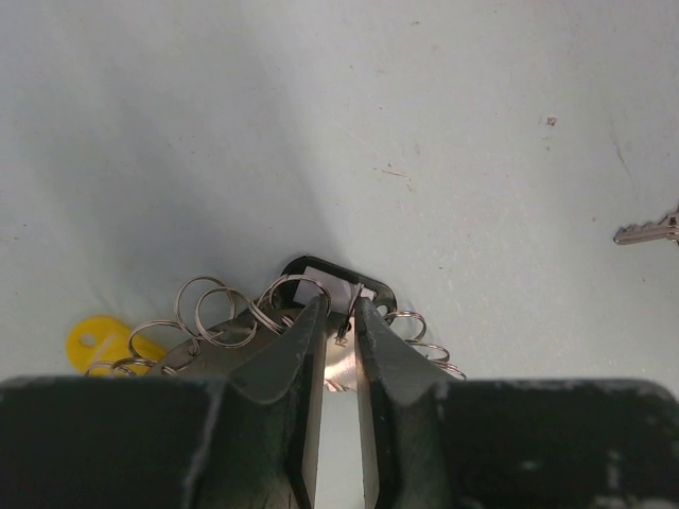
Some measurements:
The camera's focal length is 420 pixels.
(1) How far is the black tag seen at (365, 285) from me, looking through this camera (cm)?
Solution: 16.3
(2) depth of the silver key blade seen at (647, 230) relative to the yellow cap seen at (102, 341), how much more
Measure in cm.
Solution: 3.9
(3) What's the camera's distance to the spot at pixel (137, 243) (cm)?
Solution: 14.6
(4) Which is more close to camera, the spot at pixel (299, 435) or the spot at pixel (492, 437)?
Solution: spot at pixel (492, 437)
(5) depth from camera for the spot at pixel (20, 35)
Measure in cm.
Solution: 13.0
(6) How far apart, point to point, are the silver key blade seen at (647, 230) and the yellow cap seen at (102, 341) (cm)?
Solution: 23.1
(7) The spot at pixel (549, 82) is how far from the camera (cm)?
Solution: 16.6
